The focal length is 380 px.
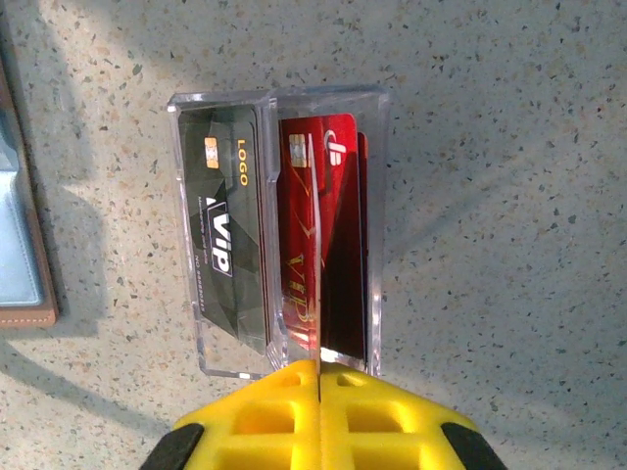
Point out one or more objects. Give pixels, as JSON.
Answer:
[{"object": "red card", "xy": [328, 245]}, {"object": "clear plastic box", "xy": [225, 101]}]

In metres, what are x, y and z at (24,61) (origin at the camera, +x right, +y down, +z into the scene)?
(-0.121, -0.074, 0.158)

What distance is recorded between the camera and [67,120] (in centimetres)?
16.5

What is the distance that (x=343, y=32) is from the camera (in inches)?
6.17

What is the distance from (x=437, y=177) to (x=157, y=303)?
0.148m

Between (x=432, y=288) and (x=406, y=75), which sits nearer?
(x=406, y=75)

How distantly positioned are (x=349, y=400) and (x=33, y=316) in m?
0.183

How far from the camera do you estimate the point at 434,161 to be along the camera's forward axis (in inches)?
6.77

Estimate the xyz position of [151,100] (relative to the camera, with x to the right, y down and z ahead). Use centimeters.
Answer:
(-7.0, -5.9, 16.3)

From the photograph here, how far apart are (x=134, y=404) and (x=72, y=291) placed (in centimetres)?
7.1

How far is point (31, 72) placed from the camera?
0.159m

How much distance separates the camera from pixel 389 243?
182 millimetres

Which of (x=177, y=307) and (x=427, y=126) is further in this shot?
(x=177, y=307)

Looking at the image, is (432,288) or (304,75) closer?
(304,75)

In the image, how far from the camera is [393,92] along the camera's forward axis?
16.3cm

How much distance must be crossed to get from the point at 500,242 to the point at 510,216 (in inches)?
0.51

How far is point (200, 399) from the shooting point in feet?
0.679

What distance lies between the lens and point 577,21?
15.6cm
